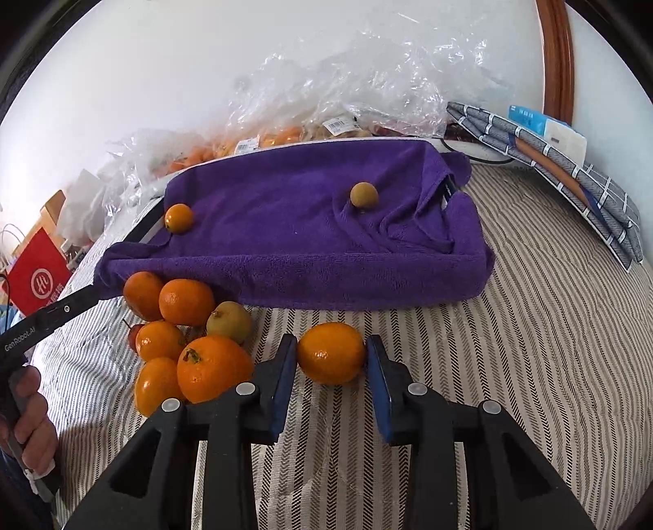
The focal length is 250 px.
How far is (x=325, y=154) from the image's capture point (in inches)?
10.80

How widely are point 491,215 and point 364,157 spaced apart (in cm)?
15.3

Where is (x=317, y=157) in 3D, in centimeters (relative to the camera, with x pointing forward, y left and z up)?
(27.7, 1.6, 14.4)

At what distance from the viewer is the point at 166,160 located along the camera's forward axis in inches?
13.30

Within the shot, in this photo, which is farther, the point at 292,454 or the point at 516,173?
the point at 516,173

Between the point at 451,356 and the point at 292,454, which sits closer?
the point at 292,454

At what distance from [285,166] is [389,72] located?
0.716 ft

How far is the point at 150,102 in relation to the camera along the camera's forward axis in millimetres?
346

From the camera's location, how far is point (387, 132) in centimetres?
29.9

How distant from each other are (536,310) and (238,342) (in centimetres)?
19.3

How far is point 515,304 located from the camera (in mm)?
132

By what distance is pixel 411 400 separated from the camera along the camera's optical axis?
7.0 centimetres

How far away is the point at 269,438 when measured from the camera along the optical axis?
0.06 metres

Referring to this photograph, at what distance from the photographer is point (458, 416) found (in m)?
0.06

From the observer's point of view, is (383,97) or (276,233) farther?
(383,97)

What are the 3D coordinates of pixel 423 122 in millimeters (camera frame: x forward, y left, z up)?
(259, -116, 196)

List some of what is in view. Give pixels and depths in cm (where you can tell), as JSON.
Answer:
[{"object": "small tan fruit", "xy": [364, 196], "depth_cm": 20.0}, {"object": "yellow-green fruit", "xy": [229, 322], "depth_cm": 13.4}, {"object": "purple towel", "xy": [286, 228], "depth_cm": 21.0}, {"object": "red bag", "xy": [37, 281]}]

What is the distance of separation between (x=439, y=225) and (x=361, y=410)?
138 mm
